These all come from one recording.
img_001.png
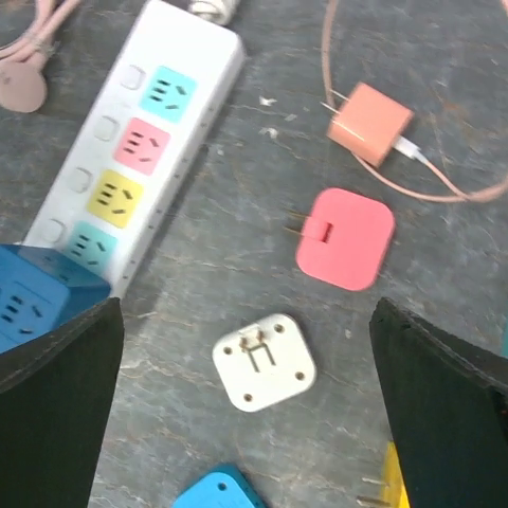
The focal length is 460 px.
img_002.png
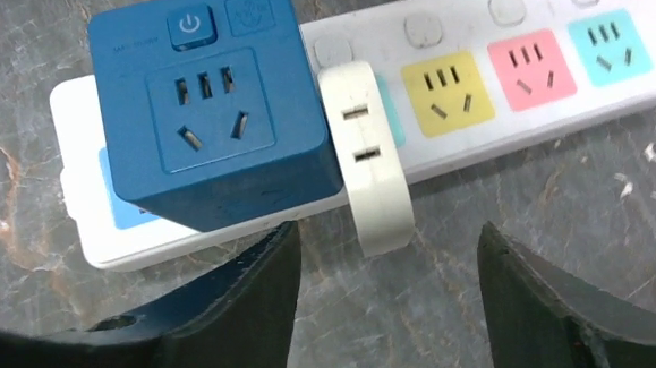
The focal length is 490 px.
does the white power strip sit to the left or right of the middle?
right
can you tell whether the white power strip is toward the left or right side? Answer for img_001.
left
